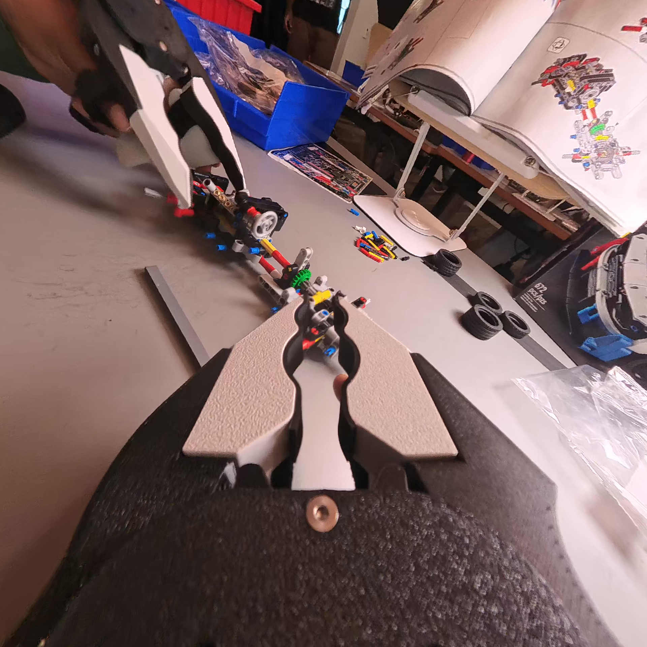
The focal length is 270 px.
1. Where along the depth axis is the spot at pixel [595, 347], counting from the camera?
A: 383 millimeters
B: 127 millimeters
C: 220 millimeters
A
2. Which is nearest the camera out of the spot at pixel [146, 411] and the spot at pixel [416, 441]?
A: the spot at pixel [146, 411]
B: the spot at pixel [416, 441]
B
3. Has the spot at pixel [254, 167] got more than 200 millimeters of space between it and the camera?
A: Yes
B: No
A
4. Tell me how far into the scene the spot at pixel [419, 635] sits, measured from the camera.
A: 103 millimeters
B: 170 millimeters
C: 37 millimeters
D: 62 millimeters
C
